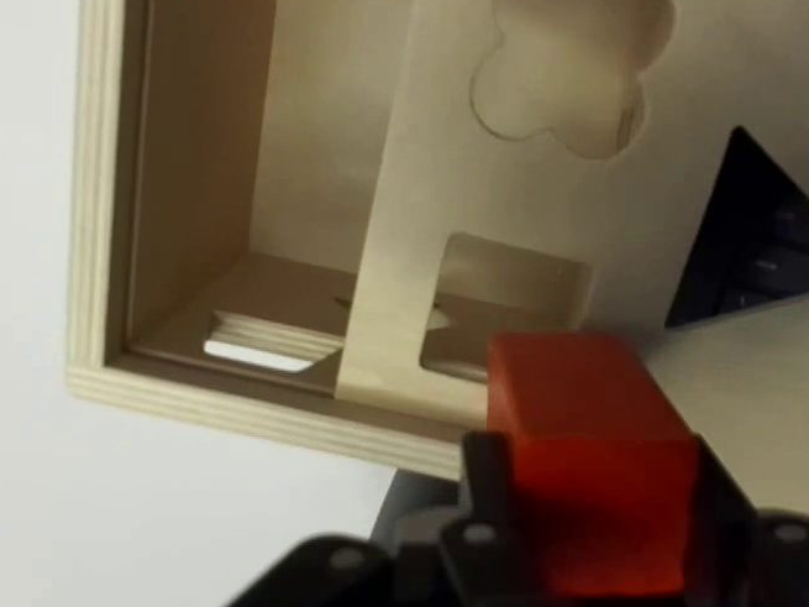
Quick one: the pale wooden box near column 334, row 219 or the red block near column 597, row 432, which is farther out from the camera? I'd go with the pale wooden box.
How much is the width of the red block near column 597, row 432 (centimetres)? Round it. Around 3 cm, I'd say.
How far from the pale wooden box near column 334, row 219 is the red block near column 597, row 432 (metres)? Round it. About 0.21 m.
